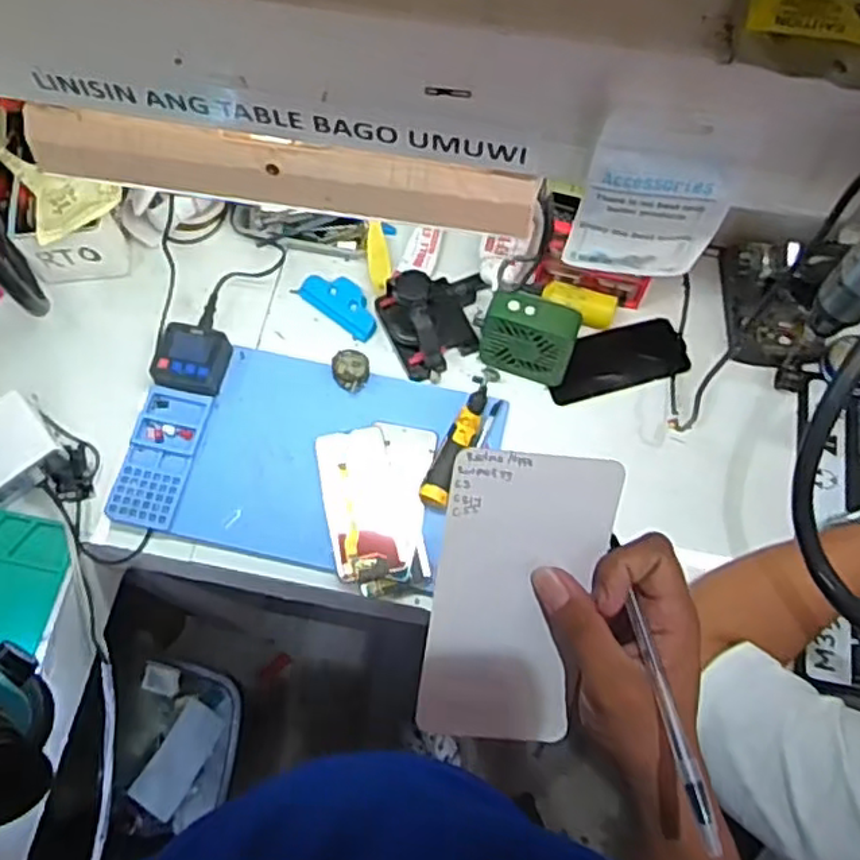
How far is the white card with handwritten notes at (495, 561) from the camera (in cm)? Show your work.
Opposite edges: (542, 453), (493, 739)
Actual size ~ 15.3 cm
Size in pixels = sqrt((542 - 493)**2 + (739 - 453)**2) = 290 px
Focal length ~ 790 px
Distance from the camera = focal length * actual size / size in pixels = 790 * 15.3 / 290 = 41.7 cm
